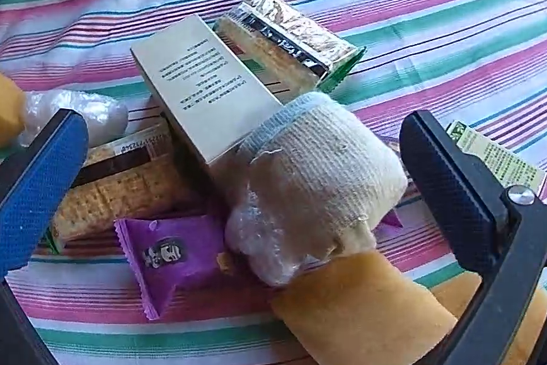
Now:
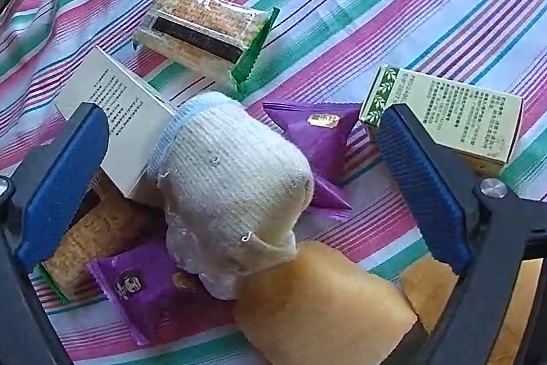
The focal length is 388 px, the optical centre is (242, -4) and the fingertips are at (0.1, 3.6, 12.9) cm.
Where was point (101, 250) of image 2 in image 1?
[127, 211]
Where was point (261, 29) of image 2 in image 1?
[349, 60]
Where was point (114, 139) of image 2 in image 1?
[205, 105]
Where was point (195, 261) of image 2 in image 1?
[265, 242]
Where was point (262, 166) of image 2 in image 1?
[384, 162]
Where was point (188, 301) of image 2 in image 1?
[206, 286]
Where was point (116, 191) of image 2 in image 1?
[188, 154]
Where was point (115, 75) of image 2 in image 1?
[215, 47]
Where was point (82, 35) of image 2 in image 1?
out of view
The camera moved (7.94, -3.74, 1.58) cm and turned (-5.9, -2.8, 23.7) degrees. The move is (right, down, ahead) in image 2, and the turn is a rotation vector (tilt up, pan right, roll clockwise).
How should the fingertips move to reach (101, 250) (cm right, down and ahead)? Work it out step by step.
Same point in image 1: (127, 211)
Lens distortion: too large to triangulate
Estimated depth ≈ 18.4 cm
Right of the camera ≈ -8.5 cm
Down from the camera ≈ 15.2 cm
From the fingertips = (right, down, depth) - fingertips = (-8.5, 15.2, 18.4) - (0.1, 3.6, 12.9) = (-8.6, 11.6, 5.5) cm
Would the fingertips close on that exact spot? no
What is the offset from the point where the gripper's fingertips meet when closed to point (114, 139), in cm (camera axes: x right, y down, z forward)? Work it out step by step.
Same point in image 1: (205, 105)
Lens distortion: too large to triangulate
Estimated depth ≈ 19.0 cm
Right of the camera ≈ -6.9 cm
Down from the camera ≈ 7.6 cm
From the fingertips = (right, down, depth) - fingertips = (-6.9, 7.6, 19.0) - (0.1, 3.6, 12.9) = (-7.0, 4.0, 6.1) cm
Would the fingertips close on that exact spot? no
